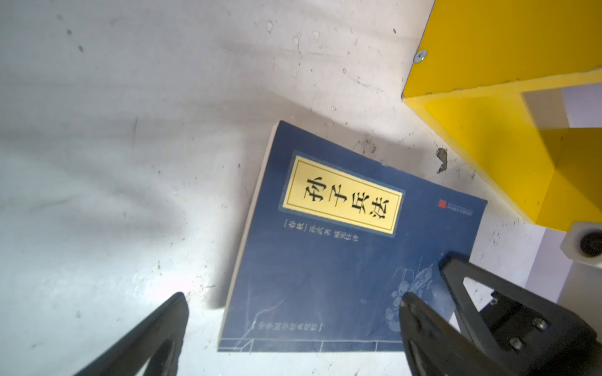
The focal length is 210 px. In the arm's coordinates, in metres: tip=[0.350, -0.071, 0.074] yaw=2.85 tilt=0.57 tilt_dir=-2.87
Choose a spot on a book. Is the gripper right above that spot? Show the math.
Book: pixel (352, 229)
Where the gripper would land: (264, 267)
Gap right in the picture ≈ 0.061 m
Gap up in the picture ≈ 0.014 m
Picture right, in the arm's axes = (cos(yaw), sin(yaw)) = (cos(2.85), sin(2.85)) = (-0.958, 0.287)
Picture up, in the arm's axes = (-sin(yaw), cos(yaw)) = (-0.287, -0.958)
Move = gap right × picture right + gap up × picture up = 0.061 × (-0.958, 0.287) + 0.014 × (-0.287, -0.958) = (-0.062, 0.004) m
Goal = tip + move = (0.350, -0.071) + (-0.062, 0.004) = (0.288, -0.067) m
Length of the move = √((-0.062)² + 0.004²) = 0.062 m
Lined up (within 0.02 m)? 0.062 ≥ 0.02, so no
